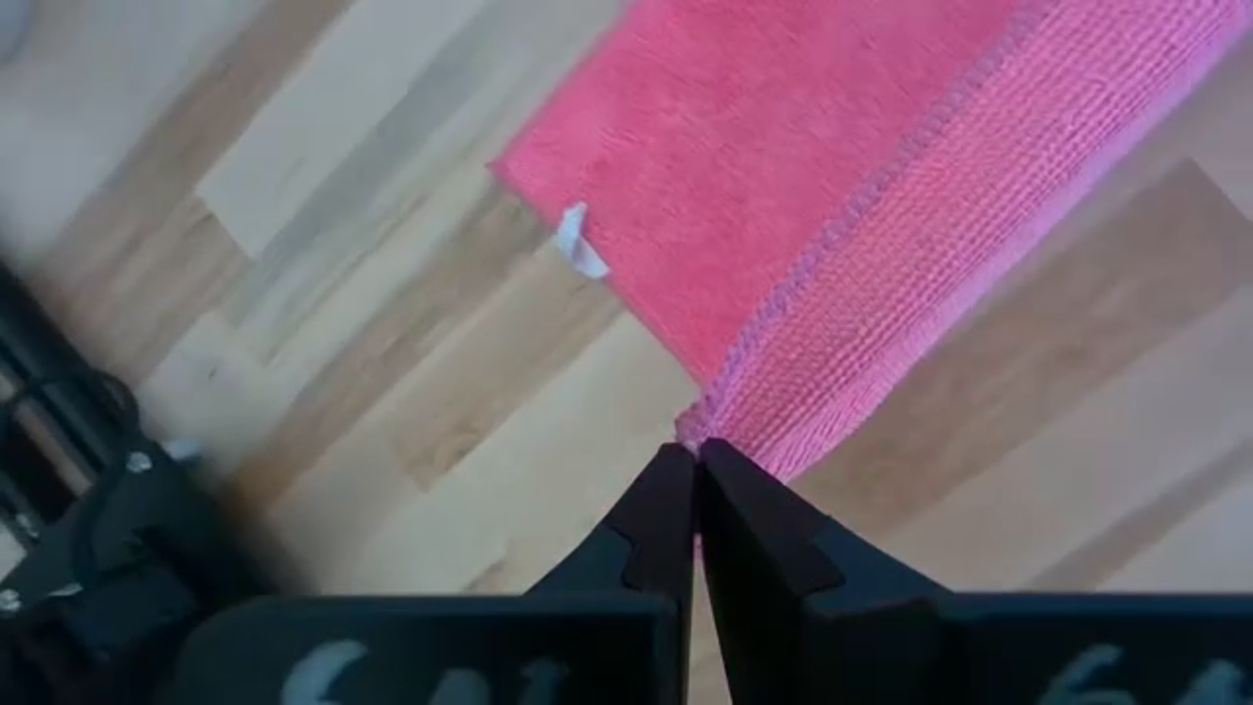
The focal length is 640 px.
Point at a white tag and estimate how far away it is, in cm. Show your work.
Position in the image: (574, 239)
Opposite edges: (564, 210), (589, 276)
Apparent span = sqrt((589 - 564)^2 + (276 - 210)^2) = 71 px
Physical span: about 2.8 cm
Depth = focal length * physical span / apparent span = 640 * 2.8 / 71 = 25.2 cm
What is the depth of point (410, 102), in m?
0.263
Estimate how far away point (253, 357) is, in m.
0.294
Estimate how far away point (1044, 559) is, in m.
0.235
